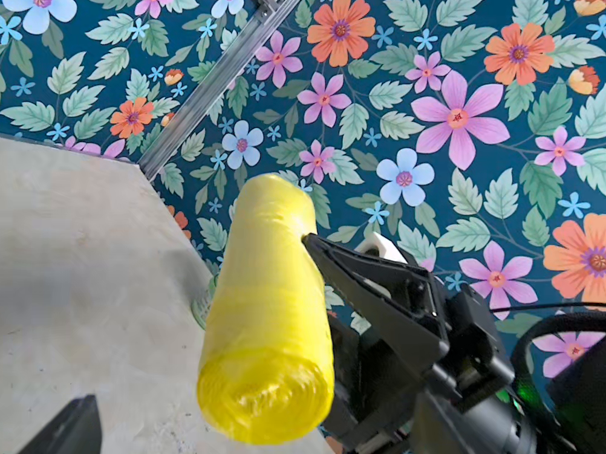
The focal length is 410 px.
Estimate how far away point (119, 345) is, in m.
0.451
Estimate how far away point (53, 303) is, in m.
0.425
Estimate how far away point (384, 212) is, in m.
0.673
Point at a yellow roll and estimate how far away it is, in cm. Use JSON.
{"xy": [265, 364], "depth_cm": 14.0}
